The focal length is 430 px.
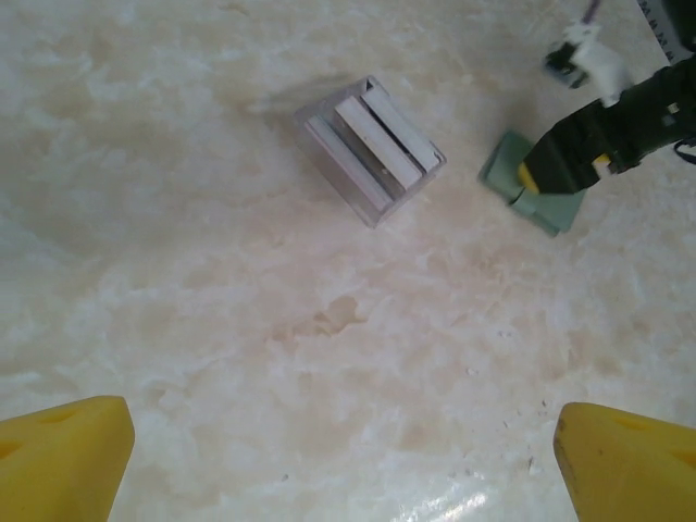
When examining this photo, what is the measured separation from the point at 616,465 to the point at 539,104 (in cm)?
51.2

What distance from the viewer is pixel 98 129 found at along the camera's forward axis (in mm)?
340

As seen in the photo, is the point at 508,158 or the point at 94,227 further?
the point at 508,158

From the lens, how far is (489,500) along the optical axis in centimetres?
34.8

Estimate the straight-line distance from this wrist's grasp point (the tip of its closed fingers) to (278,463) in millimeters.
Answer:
248

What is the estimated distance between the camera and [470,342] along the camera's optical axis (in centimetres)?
38.4

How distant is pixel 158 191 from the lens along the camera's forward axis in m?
0.34

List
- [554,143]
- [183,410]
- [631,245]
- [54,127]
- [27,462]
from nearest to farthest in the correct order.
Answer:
[27,462] → [183,410] → [54,127] → [554,143] → [631,245]

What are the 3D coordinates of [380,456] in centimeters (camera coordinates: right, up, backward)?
(3.1, -15.0, -33.3)

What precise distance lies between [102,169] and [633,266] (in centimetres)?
53.5

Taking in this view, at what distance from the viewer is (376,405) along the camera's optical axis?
344mm

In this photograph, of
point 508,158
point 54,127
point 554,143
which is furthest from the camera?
point 508,158

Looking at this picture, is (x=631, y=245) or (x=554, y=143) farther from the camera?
(x=631, y=245)

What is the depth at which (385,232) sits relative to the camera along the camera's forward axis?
15.36 inches

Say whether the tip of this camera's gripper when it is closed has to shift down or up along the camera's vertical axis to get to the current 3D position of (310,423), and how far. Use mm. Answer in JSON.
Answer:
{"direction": "down", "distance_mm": 87}

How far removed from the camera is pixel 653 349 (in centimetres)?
44.4

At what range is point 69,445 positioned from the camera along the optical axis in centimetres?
7.4

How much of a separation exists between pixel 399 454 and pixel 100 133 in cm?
35.0

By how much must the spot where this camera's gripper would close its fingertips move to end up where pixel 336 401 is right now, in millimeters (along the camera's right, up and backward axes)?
(-4, -73, -241)

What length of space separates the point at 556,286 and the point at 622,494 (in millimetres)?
396

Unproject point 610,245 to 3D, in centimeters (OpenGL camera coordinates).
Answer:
(29.8, 2.2, -46.9)

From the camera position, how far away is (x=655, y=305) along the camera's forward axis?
1.521 ft

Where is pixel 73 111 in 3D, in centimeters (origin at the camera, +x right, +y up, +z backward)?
(-21.3, 12.2, -33.7)

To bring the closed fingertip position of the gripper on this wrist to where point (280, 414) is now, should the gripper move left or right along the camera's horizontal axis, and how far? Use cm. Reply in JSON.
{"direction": "left", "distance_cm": 4.6}

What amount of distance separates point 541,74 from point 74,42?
494 mm

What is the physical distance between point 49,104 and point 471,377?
41.4 cm

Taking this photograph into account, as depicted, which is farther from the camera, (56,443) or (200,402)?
(200,402)
